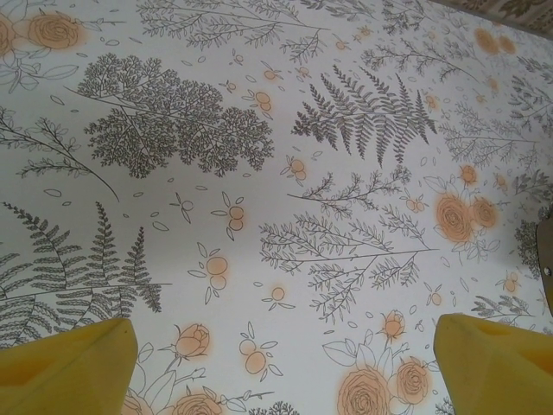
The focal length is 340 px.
How far away does point <231, 326> sit from the point where this was shot?
A. 7.8 in B. 14.8 in

A. 7.8 in

Estimate how far from the lens point <255, 62> is.
A. 3.3 in B. 5.9 in C. 19.1 in D. 10.6 in

D. 10.6 in

the depth at point <402, 386>?
A. 9.0 in B. 4.4 in

A. 9.0 in

Is point <313, 277> located more distant from the camera compared to point <432, 286>?
A. Yes B. No

B. No

